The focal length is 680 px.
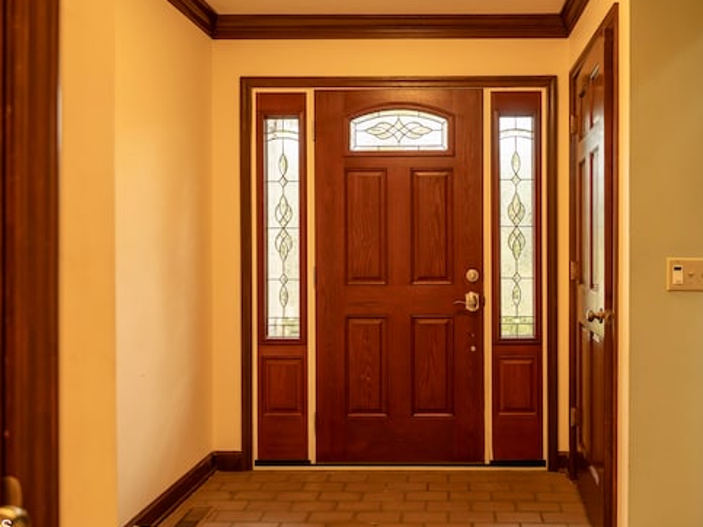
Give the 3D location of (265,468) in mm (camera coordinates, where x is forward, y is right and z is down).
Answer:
(4011, -503, 1196)

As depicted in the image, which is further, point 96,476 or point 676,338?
point 676,338

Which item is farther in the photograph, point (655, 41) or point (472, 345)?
point (472, 345)

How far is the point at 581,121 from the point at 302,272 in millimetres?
1736

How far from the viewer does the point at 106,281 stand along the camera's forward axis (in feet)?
3.43

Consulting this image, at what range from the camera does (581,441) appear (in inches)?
135

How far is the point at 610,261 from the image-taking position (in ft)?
8.67

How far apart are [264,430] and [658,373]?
2.33 metres

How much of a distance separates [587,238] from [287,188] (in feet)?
5.55

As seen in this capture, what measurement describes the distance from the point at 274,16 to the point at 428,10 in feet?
2.88

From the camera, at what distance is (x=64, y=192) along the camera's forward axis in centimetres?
92

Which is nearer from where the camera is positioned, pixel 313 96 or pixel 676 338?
pixel 676 338

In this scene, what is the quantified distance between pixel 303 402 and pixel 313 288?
2.19ft

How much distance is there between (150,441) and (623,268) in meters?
2.18

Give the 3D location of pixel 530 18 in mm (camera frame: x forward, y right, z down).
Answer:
(3818, 1014, -1390)

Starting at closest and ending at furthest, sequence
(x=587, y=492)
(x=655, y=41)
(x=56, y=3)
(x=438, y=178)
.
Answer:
(x=56, y=3) < (x=655, y=41) < (x=587, y=492) < (x=438, y=178)

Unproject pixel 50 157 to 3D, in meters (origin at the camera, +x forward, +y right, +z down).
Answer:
(0.87, -0.39, -0.14)

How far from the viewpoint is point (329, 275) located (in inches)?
156

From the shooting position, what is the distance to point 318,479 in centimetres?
383

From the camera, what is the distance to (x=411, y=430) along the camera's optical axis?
3.98 meters

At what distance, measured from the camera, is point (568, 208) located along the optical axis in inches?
152

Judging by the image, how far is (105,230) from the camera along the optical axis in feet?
3.40

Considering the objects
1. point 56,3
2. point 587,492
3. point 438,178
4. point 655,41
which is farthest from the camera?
point 438,178
